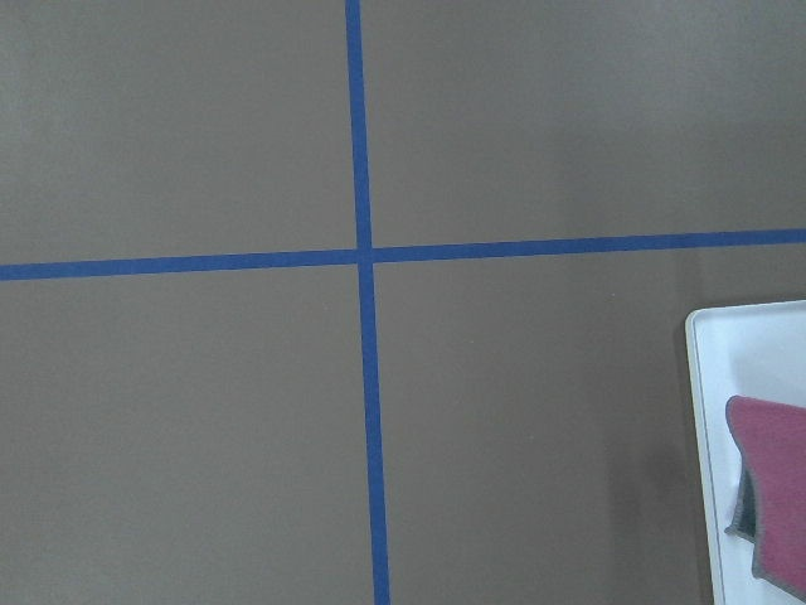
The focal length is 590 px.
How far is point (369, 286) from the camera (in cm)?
39.1
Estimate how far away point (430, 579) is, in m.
0.38
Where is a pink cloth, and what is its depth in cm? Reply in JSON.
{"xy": [768, 429], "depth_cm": 32.6}
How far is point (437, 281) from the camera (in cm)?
39.4
